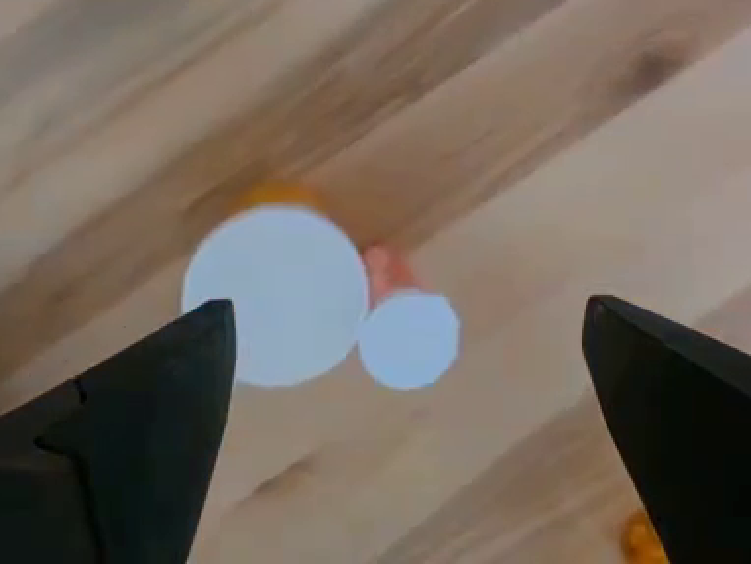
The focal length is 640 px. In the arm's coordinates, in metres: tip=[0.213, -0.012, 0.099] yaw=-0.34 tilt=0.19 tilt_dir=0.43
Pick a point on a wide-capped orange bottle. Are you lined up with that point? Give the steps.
Wide-capped orange bottle: pixel (284, 293)
Going straight down, the gripper lands at: (368, 255)
Error right in the image ≈ -0.020 m
Error up in the image ≈ -0.008 m
Image right, in the arm's axes = (cos(yaw), sin(yaw)) = (cos(-0.34), sin(-0.34)) = (0.943, -0.333)
Image up, in the arm's axes = (-sin(yaw), cos(yaw)) = (0.333, 0.943)
Move = error right × image right + error up × image up = -0.020 × (0.943, -0.333) + (-0.008) × (0.333, 0.943) = (-0.022, -0.001) m
Target = tip + move = (0.213, -0.012) + (-0.022, -0.001) = (0.191, -0.013) m
Distance to move = √((-0.022)² + (-0.001)²) = 0.022 m
Lined up (within 0.02 m)? 0.022 ≥ 0.02, so no
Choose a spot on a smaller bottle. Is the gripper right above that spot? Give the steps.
Smaller bottle: pixel (405, 338)
Going straight down, the gripper lands at: (368, 255)
Error right in the image ≈ 0.011 m
Error up in the image ≈ -0.025 m
Image right, in the arm's axes = (cos(yaw), sin(yaw)) = (cos(-0.34), sin(-0.34)) = (0.943, -0.333)
Image up, in the arm's axes = (-sin(yaw), cos(yaw)) = (0.333, 0.943)
Move = error right × image right + error up × image up = 0.011 × (0.943, -0.333) + (-0.025) × (0.333, 0.943) = (0.002, -0.027) m
Target = tip + move = (0.213, -0.012) + (0.002, -0.027) = (0.215, -0.039) m
Distance to move = √(0.002² + (-0.027)²) = 0.027 m
Lined up (within 0.02 m)? 0.027 ≥ 0.02, so no
